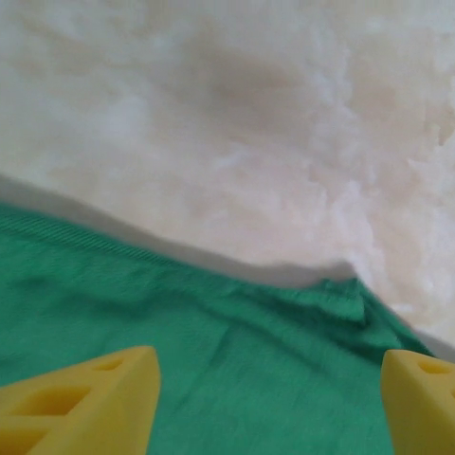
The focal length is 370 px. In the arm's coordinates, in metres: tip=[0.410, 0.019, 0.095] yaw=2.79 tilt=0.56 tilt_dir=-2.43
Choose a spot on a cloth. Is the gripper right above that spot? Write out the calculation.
Cloth: pixel (208, 360)
Spot straight below the gripper: (220, 310)
Error right in the image ≈ -0.006 m
Error up in the image ≈ -0.021 m
Image right, in the arm's axes = (cos(yaw), sin(yaw)) = (cos(2.79), sin(2.79)) = (-0.939, 0.344)
Image up, in the arm's axes = (-sin(yaw), cos(yaw)) = (-0.344, -0.939)
Move = error right × image right + error up × image up = -0.006 × (-0.939, 0.344) + (-0.021) × (-0.344, -0.939) = (0.013, 0.018) m
Target = tip + move = (0.410, 0.019) + (0.013, 0.018) = (0.423, 0.037) m
Length of the move = √(0.013² + 0.018²) = 0.022 m
Lined up (within 0.02 m)? 0.022 ≥ 0.02, so no
